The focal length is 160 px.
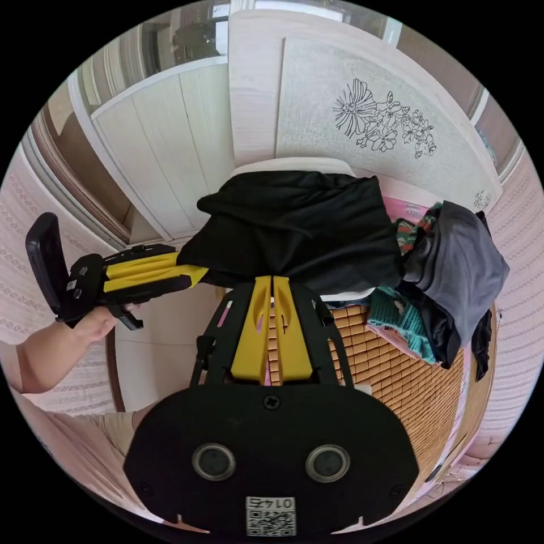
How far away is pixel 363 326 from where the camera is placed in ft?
1.227

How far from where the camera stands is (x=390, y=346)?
1.169 feet

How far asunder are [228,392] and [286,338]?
3.7cm

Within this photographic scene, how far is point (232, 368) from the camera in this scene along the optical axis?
6.0cm

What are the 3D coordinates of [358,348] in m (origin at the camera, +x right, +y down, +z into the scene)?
(0.226, 0.188, 0.354)

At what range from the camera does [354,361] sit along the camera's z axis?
1.121 feet

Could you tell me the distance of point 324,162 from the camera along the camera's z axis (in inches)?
12.21

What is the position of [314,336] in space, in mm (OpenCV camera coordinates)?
(21, 29, 73)

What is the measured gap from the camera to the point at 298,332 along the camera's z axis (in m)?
0.076

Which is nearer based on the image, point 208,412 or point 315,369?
point 208,412

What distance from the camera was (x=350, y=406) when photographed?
0.040m

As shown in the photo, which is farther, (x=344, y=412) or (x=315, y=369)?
(x=315, y=369)

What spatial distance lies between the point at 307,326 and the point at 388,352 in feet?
1.502

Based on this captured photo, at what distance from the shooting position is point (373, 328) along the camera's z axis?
0.352 m

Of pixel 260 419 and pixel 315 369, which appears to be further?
pixel 315 369

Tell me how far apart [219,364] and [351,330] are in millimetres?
398

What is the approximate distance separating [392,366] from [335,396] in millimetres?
490

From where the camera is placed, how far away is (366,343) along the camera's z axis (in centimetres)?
35.9

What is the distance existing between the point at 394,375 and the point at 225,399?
53.1 cm

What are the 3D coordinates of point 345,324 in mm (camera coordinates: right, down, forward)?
(190, 124, 372)

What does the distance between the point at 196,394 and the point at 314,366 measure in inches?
1.90
